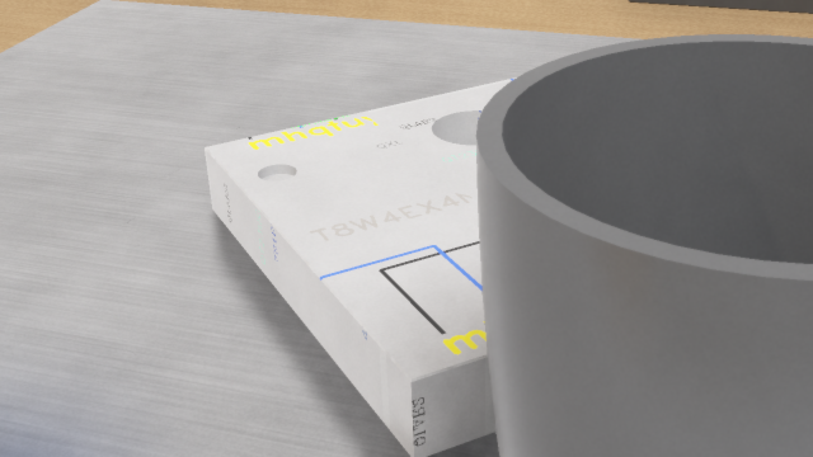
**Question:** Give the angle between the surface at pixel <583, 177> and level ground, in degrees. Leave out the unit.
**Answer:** 88

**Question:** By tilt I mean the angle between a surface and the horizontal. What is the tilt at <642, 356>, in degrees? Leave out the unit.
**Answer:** 88

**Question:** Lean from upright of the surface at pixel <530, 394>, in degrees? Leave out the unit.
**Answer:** 4

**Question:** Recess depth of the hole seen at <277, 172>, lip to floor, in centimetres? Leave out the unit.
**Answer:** 0.4

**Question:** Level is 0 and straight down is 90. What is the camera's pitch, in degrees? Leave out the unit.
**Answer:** 28

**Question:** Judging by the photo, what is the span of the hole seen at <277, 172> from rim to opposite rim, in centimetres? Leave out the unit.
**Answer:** 1.3

